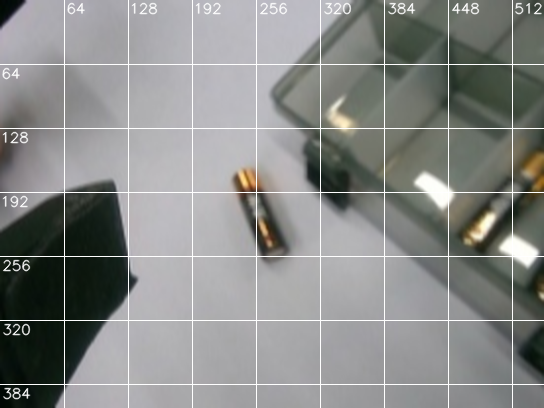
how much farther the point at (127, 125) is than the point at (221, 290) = 3.2 inches
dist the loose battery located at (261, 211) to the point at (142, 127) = 5.0 inches
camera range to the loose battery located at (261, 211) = 8.4 inches
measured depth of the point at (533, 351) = 5.6 inches
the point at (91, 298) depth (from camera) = 3.0 inches
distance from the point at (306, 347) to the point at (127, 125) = 7.9 inches
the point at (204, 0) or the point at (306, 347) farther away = The point at (204, 0)
